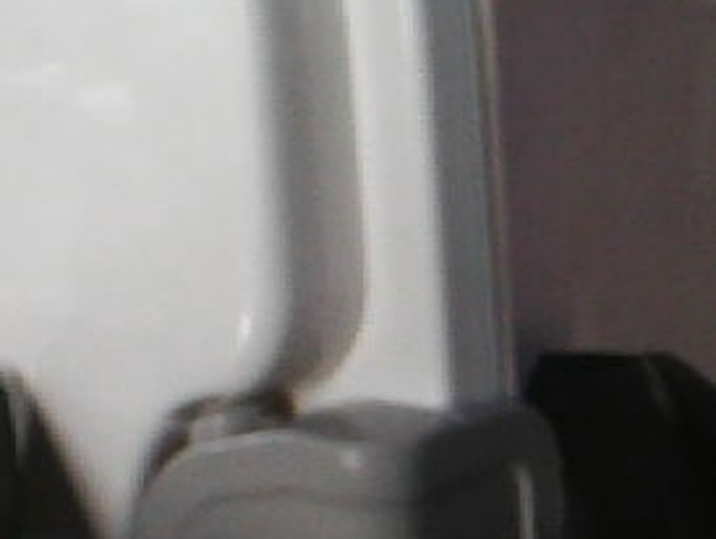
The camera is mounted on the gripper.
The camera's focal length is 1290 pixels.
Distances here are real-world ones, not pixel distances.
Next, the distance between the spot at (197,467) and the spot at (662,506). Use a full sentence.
The Euclidean distance from the spot at (197,467) to the spot at (662,506) measures 33 millimeters.
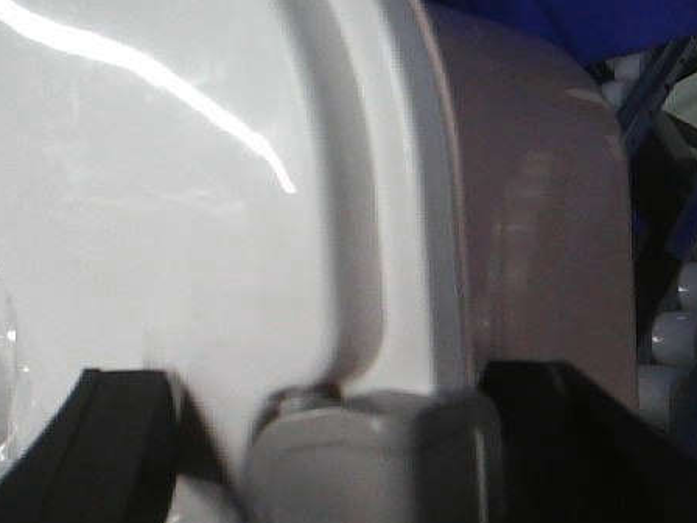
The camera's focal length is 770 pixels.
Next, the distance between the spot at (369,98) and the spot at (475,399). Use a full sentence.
The Euclidean distance from the spot at (369,98) to the spot at (475,399) measures 39 millimeters.
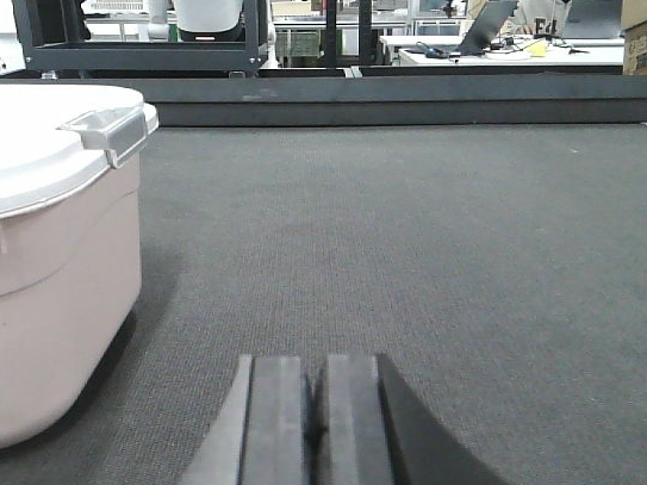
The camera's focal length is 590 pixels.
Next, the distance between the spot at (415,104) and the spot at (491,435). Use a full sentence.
The Euclidean distance from the spot at (415,104) to the spot at (491,435) measures 742 millimeters.
